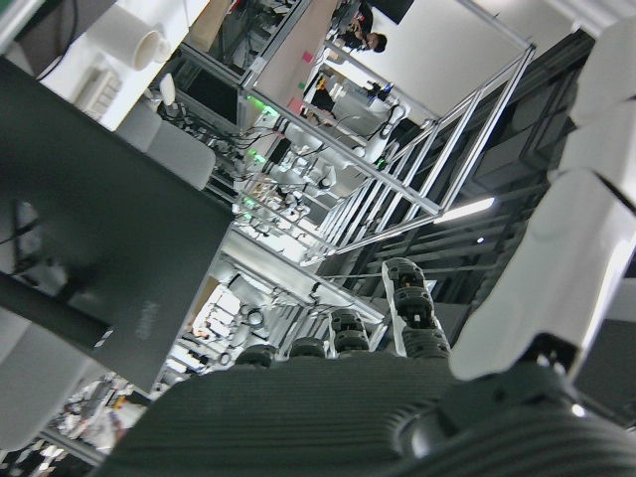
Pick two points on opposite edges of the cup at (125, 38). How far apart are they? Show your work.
Real size ≈ 7.7 cm
Endpoints: (114, 55), (140, 18)
Size in the image = √((140 - 114)² + (55 - 18)²) = 45 px
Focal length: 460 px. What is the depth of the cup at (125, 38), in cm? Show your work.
Distance from the camera = focal length · real size / size in the image = 460 · 7.7 / 45 = 78.7 cm
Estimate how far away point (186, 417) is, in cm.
9.9
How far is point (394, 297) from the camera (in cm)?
21.9
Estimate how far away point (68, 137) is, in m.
0.499
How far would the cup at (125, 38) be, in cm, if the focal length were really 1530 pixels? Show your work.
Distance from the camera = focal length · real size / size in the image = 1530 · 7.7 / 45 = 261.8 cm
